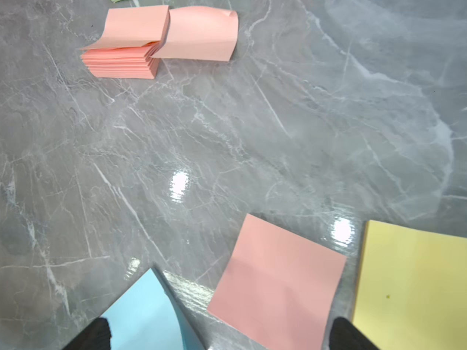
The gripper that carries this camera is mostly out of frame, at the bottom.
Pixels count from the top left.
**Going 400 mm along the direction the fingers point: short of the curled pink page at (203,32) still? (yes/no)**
No

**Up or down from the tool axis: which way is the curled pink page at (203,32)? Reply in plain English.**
For pointing at the curled pink page at (203,32), the required vertical shift in gripper coordinates is up.

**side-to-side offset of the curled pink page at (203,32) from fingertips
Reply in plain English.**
The side-to-side move that centers the gripper on the curled pink page at (203,32) is 19 mm left.

